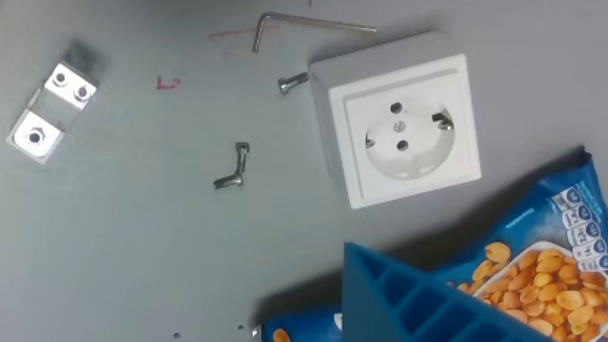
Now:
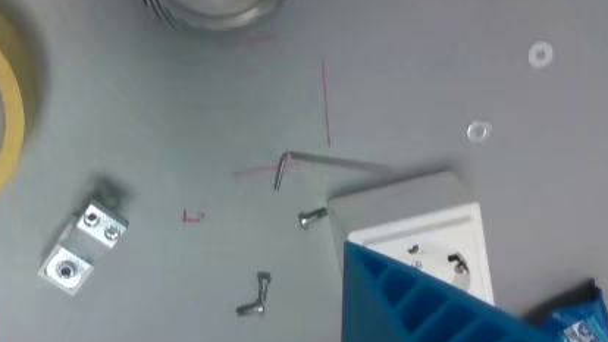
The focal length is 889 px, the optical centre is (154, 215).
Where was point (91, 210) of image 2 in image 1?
[60, 70]
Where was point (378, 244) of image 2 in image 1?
[359, 101]
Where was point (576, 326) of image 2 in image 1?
[565, 193]
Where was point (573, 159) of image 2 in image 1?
[564, 16]
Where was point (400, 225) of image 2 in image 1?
[382, 80]
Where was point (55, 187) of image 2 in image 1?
[23, 50]
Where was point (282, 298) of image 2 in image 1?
[262, 170]
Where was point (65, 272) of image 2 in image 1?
[34, 138]
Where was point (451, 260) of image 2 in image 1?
[436, 119]
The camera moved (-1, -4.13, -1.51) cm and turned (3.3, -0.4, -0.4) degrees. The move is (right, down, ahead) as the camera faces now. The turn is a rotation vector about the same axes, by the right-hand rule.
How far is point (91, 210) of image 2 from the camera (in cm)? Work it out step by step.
Same point in image 1: (60, 70)
Lens distortion: small
Without the rotation = (60, 70) rotated by (-3.3, 0.4, 0.4) degrees = (68, 122)
Shift in y = 122 − 210 = -88 px
Pixels from centre = 122 − 215 = -93 px
Depth = (focal length × move down − pixels from centre × move ahead) ÷ shift = (889 × (-4.13) − (-93) × (-1.51)) ÷ (-88) = (-3671.57 − 140.43) ÷ (-88) = -3812 ÷ (-88) = 43.3 cm
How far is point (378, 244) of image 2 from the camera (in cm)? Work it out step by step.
Same point in image 1: (359, 101)
Lens distortion: small
Without the rotation = (359, 101) rotated by (-3.3, 0.4, 0.4) degrees = (365, 154)
Shift in y = 154 − 244 = -90 px
Pixels from centre = 154 − 215 = -61 px
Depth = (focal length × move down − pixels from centre × move ahead) ÷ shift = (889 × (-4.13) − (-61) × (-1.51)) ÷ (-90) = (-3671.57 − 92.11) ÷ (-90) = -3763.68 ÷ (-90) = 41.8 cm
